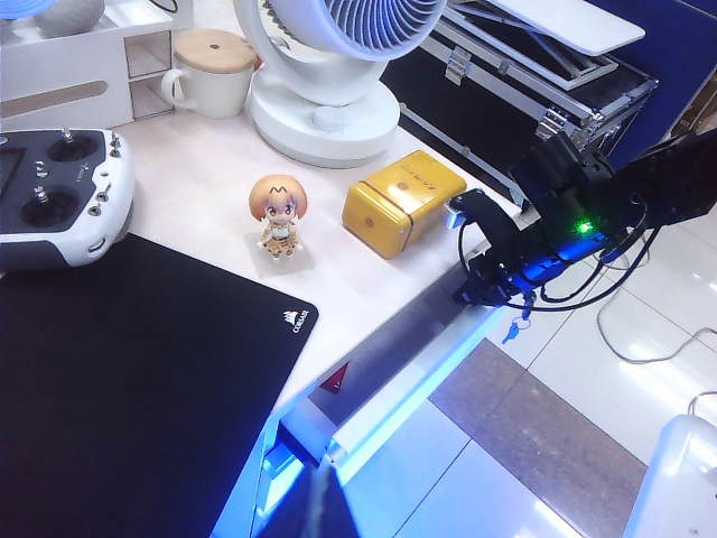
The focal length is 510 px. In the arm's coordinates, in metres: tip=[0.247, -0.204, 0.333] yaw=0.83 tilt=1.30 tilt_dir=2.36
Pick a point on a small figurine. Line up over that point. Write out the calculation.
Small figurine: at (277, 198)
Where the gripper would land: below the image
Error right in the image: about -0.050 m
Error up in the image: about 0.346 m
Image right, in the arm's axes = (cos(yaw), sin(yaw)) = (cos(0.83), sin(0.83)) = (0.675, 0.738)
Image up, in the arm's axes = (-sin(yaw), cos(yaw)) = (-0.738, 0.675)
Move = error right * image right + error up * image up = -0.050 * (0.675, 0.738) + 0.346 * (-0.738, 0.675) = (-0.289, 0.197) m
New position = tip + move = (0.247, -0.204) + (-0.289, 0.197) = (-0.042, -0.007) m
Length of the move = sqrt((-0.289)^2 + 0.197^2) = 0.350 m
Lined up to begin with (within 0.02 m)? 0.350 >= 0.02, so no
